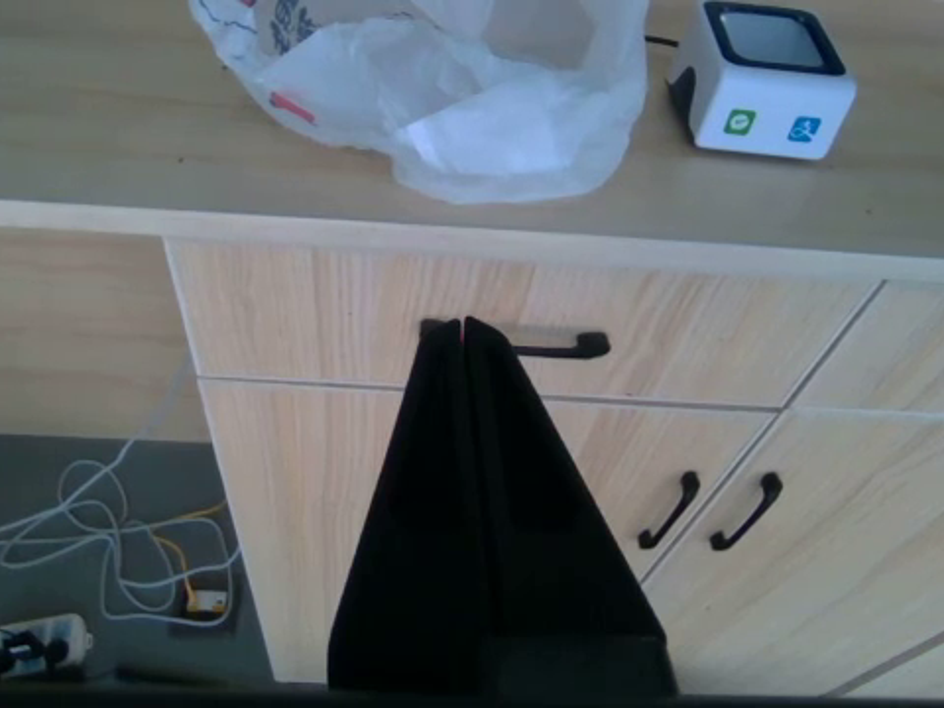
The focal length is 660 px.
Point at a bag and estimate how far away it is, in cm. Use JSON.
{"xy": [480, 87], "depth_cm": 29.5}
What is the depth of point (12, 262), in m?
0.981
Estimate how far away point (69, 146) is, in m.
0.400
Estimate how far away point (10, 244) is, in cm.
96.1
